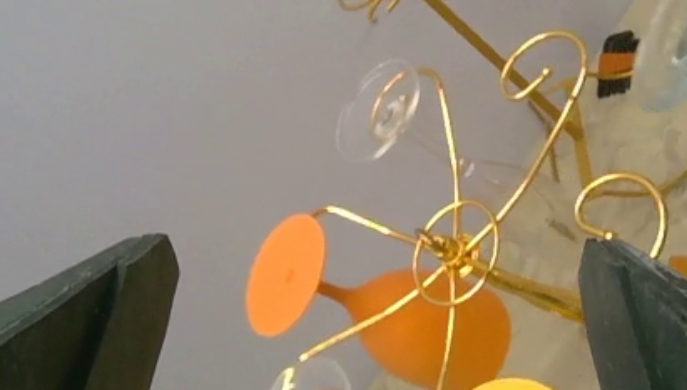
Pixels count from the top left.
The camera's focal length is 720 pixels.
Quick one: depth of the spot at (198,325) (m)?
0.735 m.
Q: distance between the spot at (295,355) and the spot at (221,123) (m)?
0.275 m.
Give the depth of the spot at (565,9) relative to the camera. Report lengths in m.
0.763 m.
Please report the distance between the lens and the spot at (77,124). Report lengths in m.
0.621 m.
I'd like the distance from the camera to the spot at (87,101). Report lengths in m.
0.616 m.
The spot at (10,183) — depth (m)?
0.618 m.
